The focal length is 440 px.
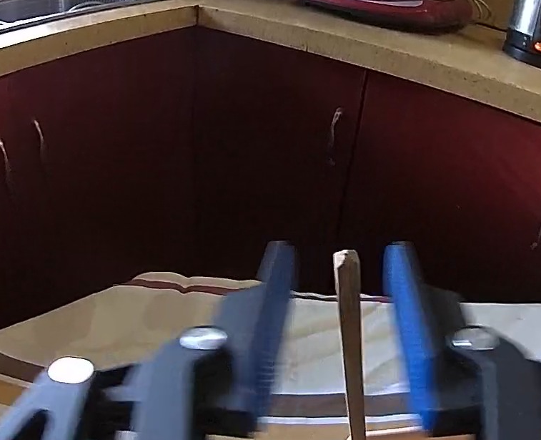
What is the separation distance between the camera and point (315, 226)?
0.818 m

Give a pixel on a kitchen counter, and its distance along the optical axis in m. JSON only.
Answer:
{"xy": [485, 72], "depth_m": 0.522}

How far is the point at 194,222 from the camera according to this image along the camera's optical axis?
3.370 feet

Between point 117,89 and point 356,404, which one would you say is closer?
point 356,404

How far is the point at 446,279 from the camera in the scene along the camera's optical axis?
2.289ft

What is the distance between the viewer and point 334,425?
331 millimetres

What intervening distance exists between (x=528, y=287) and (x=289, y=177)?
46.2 cm

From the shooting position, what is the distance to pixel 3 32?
528mm

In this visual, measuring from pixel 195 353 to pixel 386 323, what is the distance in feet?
1.293

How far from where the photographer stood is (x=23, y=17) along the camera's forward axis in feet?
2.298

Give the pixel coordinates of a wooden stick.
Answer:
(351, 351)

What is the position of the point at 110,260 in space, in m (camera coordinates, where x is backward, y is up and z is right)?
(-0.826, -0.087, -0.315)

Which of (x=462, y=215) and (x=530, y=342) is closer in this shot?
(x=530, y=342)

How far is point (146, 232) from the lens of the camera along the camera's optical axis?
0.890 m

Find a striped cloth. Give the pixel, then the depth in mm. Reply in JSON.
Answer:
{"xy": [21, 380], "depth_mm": 331}

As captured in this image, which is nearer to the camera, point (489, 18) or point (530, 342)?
point (530, 342)

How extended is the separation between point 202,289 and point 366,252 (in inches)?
15.34

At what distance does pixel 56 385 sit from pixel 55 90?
62.6cm

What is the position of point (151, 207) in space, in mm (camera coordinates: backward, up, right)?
(-875, 21, -242)

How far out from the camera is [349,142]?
689 millimetres
